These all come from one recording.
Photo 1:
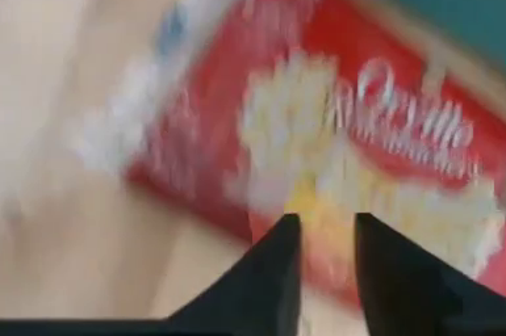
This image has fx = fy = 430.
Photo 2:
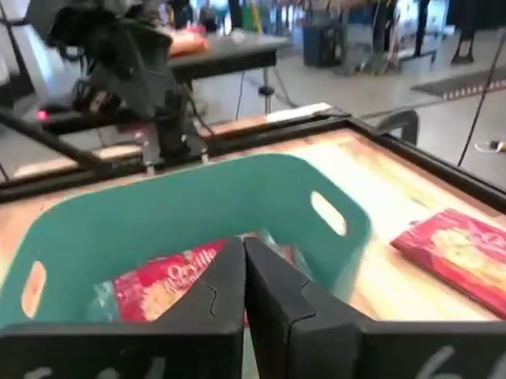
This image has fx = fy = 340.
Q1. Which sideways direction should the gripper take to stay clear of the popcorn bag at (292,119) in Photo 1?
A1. Right

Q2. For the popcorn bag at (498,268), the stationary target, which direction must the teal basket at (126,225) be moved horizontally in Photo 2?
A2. Right

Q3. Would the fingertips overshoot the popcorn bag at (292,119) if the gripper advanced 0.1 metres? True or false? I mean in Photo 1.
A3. True

